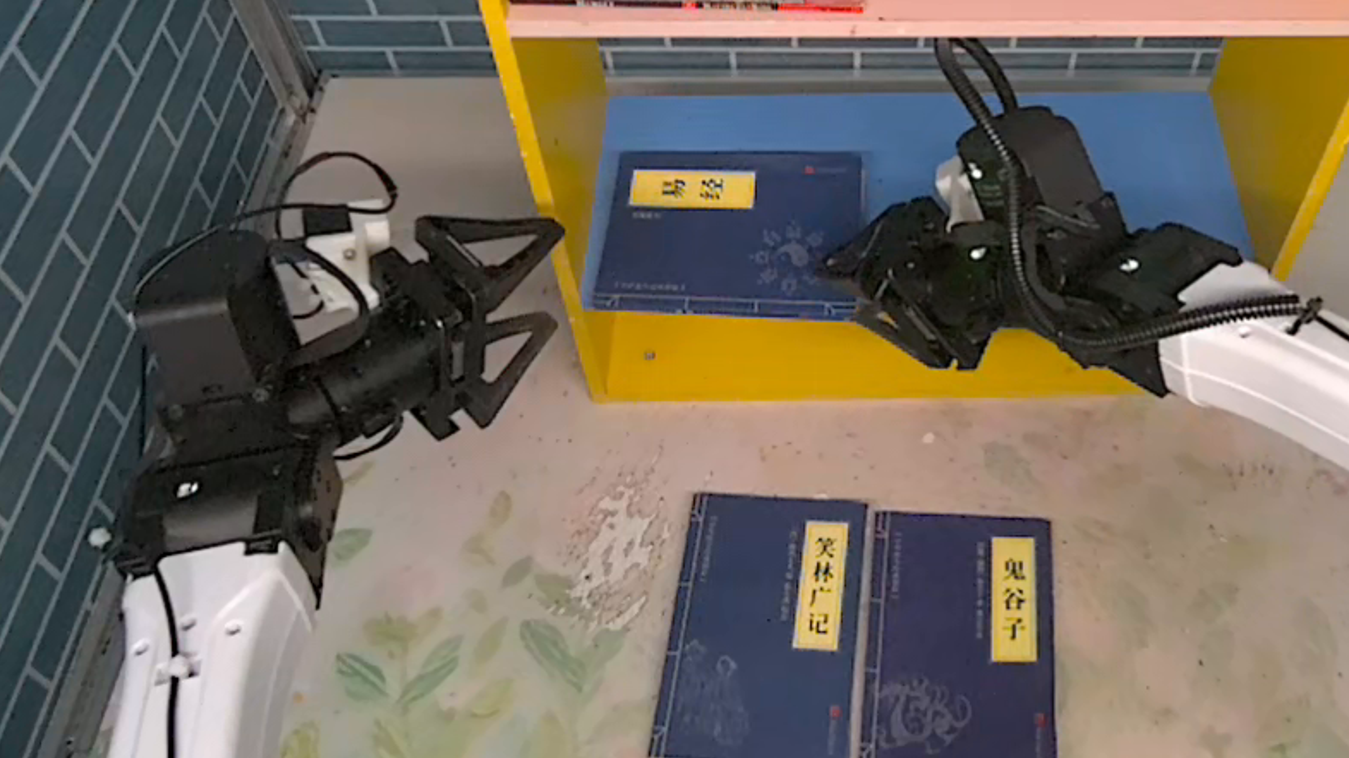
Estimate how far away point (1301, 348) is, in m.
0.58
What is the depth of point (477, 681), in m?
0.88
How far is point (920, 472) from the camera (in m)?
0.98
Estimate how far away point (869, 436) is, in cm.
99.4
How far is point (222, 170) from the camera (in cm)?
117.3
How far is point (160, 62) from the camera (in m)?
1.05
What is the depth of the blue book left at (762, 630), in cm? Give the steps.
Real size ≈ 14.3 cm
Edges: (660, 621), (863, 638)
Size in the image = √((863 − 660)² + (638 − 621)²) = 204 px
Focal length ≈ 1260 px
Depth = focal length × real size ÷ size in the image = 1260 × 14.3 ÷ 204 = 88.3 cm
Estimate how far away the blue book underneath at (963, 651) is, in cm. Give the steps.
Real size ≈ 13.4 cm
Edges: (865, 651), (1061, 651)
Size in the image = 1061 − 865 = 196 px
Depth = focal length × real size ÷ size in the image = 1260 × 13.4 ÷ 196 = 86.1 cm
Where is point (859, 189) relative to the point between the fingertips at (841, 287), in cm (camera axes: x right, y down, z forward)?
1.2, -6.7, 8.1
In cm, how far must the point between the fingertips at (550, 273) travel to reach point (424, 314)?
11.2
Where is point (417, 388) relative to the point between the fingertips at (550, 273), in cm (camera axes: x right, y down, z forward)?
-5.0, 5.6, -8.4
